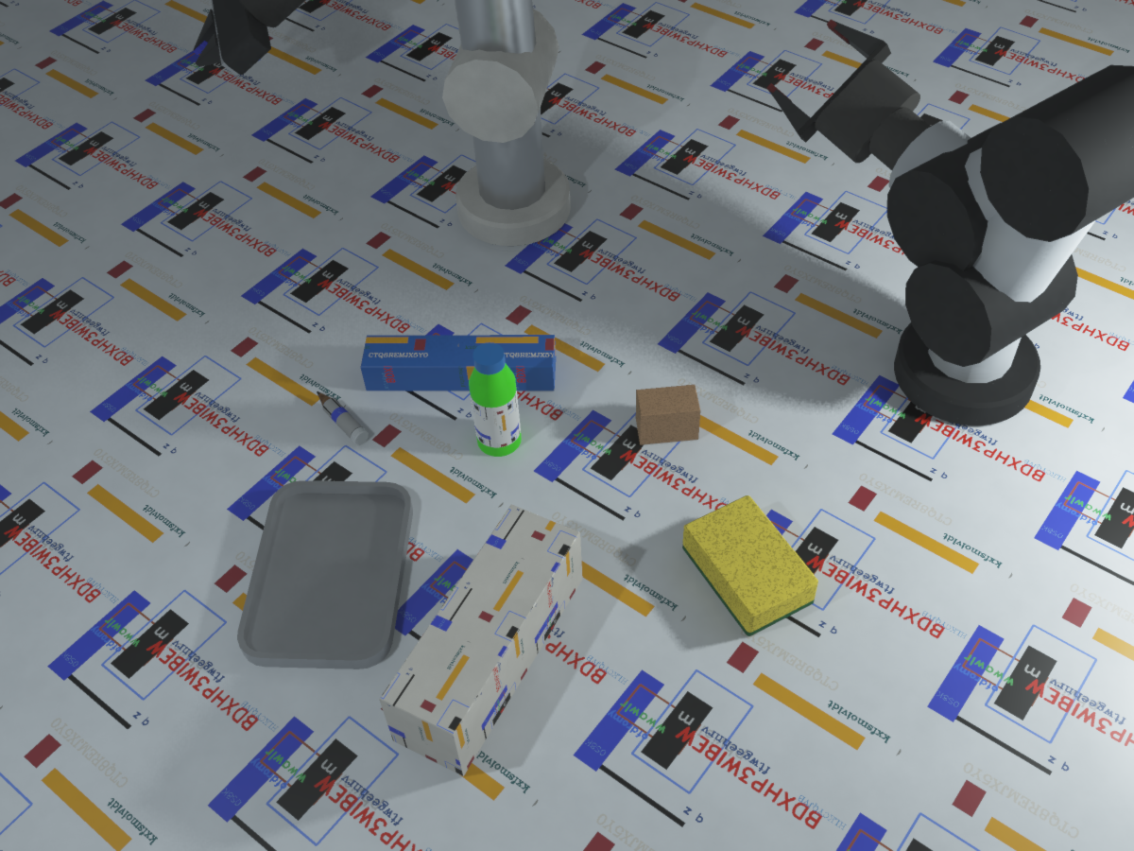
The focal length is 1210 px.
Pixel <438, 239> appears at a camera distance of 145.6 centimeters.
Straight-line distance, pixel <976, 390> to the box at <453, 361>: 53.7 centimeters.
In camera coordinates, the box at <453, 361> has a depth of 127.3 centimeters.
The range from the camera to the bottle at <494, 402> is 117.4 centimeters.
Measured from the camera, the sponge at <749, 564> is 110.0 centimeters away.
